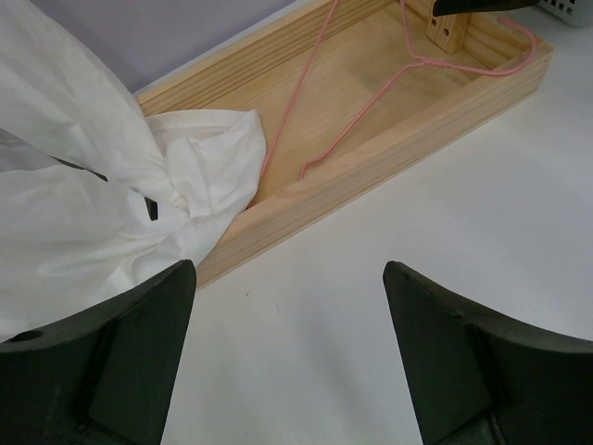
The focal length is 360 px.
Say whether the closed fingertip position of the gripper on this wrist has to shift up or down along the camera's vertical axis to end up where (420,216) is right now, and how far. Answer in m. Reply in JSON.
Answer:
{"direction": "up", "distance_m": 0.028}

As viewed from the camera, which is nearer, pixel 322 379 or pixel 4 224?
pixel 4 224

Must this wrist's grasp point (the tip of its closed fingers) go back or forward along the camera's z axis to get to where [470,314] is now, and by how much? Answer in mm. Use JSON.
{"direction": "back", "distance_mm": 58}

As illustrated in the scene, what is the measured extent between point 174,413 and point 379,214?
0.25m

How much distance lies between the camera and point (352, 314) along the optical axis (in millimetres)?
307

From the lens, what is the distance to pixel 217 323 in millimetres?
330

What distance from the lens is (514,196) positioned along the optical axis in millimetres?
322

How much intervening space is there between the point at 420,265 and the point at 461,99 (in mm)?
152

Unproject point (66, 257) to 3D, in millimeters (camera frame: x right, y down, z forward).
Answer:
(-172, 23, 266)

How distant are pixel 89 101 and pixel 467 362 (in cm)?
40.4

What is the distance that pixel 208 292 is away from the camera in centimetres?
34.6

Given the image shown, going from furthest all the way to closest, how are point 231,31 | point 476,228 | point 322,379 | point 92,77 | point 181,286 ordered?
point 231,31 → point 92,77 → point 476,228 → point 322,379 → point 181,286

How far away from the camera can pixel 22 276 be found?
0.778 feet

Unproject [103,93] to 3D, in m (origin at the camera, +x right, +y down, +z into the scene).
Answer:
(-0.202, -0.138, 0.372)

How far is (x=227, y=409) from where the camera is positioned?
11.60 inches

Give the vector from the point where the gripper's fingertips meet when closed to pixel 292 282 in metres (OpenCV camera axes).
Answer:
(-0.003, 0.032, 0.183)

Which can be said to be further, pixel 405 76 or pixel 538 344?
pixel 405 76

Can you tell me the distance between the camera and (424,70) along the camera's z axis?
1.335 ft

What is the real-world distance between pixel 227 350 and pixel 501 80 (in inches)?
13.48

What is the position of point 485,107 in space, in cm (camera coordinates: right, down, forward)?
(17.7, -11.2, 33.8)

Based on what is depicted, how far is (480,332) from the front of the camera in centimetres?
7.9

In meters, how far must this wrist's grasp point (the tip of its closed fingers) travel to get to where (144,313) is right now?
0.07

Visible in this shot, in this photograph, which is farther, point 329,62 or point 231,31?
point 231,31

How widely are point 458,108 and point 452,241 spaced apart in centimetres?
11.9

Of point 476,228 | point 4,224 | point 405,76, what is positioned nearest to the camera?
point 4,224

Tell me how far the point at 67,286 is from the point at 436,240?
30.1 centimetres

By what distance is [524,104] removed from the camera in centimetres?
36.3
